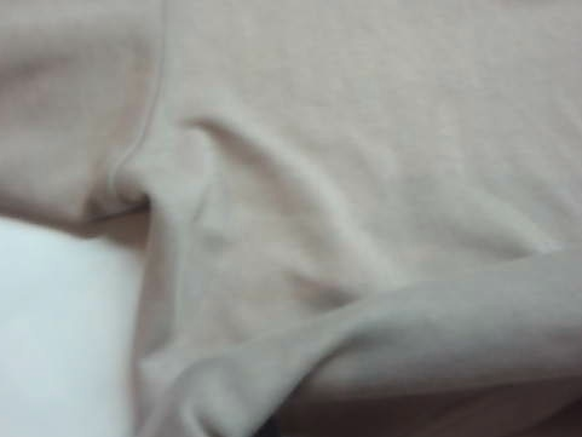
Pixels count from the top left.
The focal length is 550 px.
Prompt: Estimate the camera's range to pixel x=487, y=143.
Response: 216 millimetres or so.

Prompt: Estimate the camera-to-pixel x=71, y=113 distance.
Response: Depth: 177 millimetres.

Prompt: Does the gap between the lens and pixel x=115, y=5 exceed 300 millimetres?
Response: No.

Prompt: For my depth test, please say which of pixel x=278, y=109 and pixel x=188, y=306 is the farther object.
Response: It would be pixel x=278, y=109.

